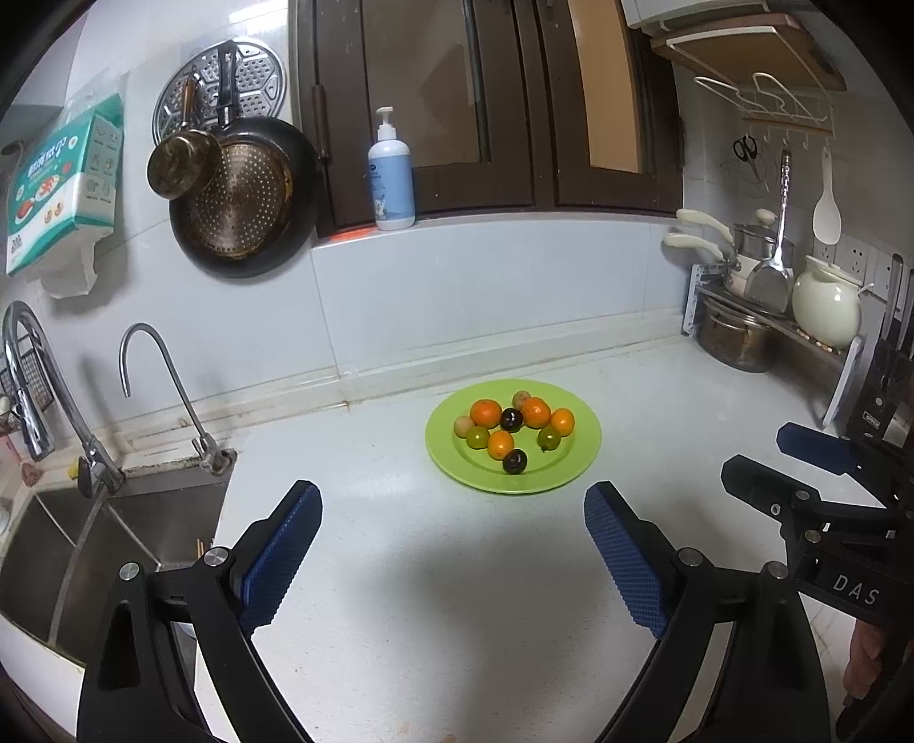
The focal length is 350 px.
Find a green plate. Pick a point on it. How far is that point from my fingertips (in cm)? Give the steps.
Where the fingertips would meet: at (452, 478), depth ≈ 13.1 cm
Green plate: at (547, 470), depth ≈ 37.0 cm
Forward = object depth - fingertip depth = 37.0 - 13.1 = 23.9 cm
Right of the fingertips ≈ 10.4 cm
Down from the fingertips ≈ 5.7 cm
Straight-line distance = √(forward² + right² + down²) = √(23.9² + 10.4² + 5.7²) = 26.7 cm
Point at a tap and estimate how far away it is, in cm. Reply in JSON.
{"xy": [214, 460], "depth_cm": 42.8}
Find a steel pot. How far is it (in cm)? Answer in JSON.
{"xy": [731, 336], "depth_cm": 50.9}
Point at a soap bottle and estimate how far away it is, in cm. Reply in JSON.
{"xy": [388, 158], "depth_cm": 39.2}
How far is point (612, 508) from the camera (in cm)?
9.5
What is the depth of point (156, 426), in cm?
46.1
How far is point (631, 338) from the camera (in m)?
0.629
